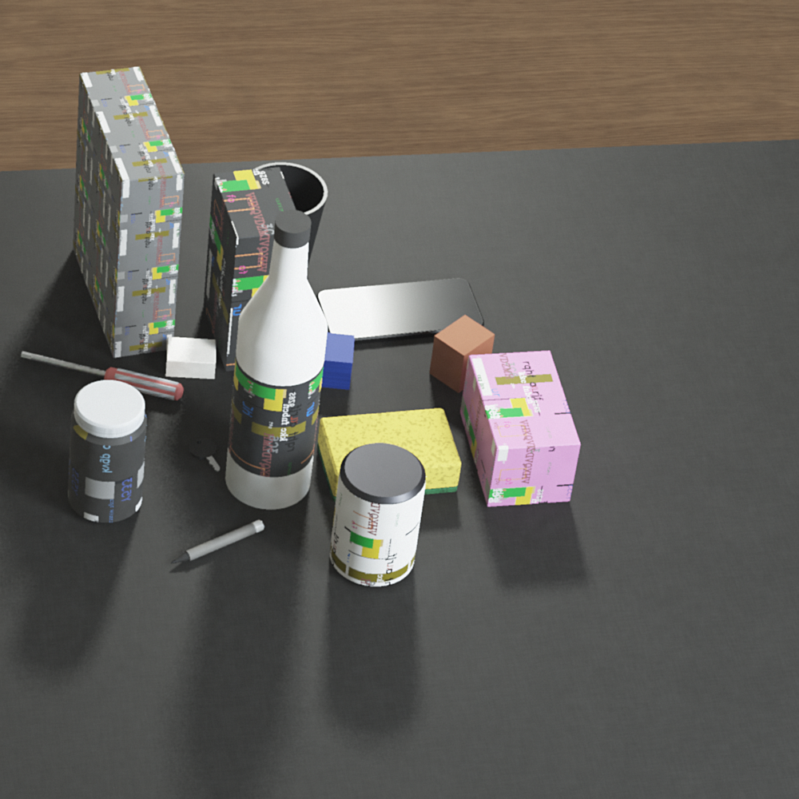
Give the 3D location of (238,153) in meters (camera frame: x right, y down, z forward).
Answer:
(-0.230, -0.351, 4.505)

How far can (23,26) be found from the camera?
15.331 feet

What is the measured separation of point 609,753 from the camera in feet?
8.60

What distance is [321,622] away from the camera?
2695 mm

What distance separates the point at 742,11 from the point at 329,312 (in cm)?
206.3

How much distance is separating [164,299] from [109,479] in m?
0.23

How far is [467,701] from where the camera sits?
2.65m

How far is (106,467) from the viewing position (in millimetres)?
2702

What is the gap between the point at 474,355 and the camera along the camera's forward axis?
285.4cm

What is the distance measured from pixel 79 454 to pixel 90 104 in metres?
0.34

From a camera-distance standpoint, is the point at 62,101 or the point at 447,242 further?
the point at 62,101

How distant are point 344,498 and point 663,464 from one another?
353 millimetres

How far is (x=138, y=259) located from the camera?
2836 millimetres

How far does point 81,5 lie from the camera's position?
472.4 centimetres

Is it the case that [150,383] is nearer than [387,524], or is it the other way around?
[387,524]

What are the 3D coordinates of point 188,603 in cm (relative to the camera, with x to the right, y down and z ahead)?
(-18.1, 17.5, 269.6)
